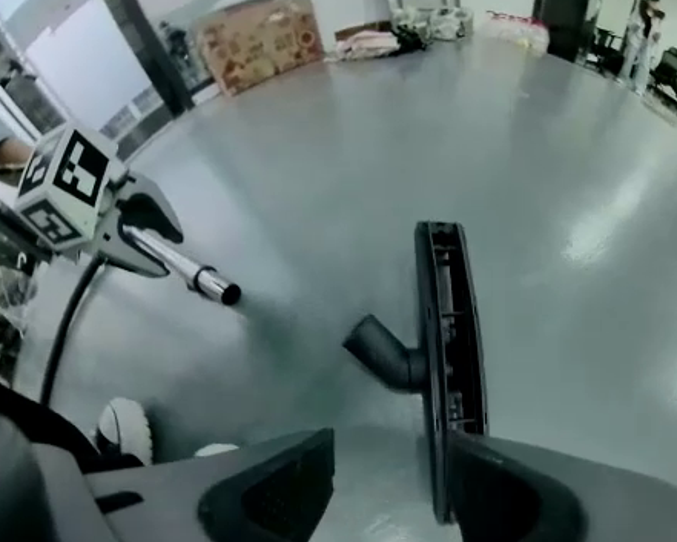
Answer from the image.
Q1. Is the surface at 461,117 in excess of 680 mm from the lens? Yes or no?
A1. yes

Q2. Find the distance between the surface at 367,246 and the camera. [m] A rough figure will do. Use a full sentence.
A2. Looking through the camera, the surface at 367,246 is about 0.80 m away.

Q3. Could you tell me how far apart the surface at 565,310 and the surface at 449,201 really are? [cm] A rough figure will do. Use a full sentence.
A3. Between the surface at 565,310 and the surface at 449,201, the distance is 59 cm.

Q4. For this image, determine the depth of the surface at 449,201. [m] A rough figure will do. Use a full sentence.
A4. The camera is separated from the surface at 449,201 by 0.84 m.

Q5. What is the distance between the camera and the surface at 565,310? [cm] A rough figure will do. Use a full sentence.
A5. The distance between the lens and the surface at 565,310 is 54 cm.

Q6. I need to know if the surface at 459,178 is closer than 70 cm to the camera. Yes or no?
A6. no

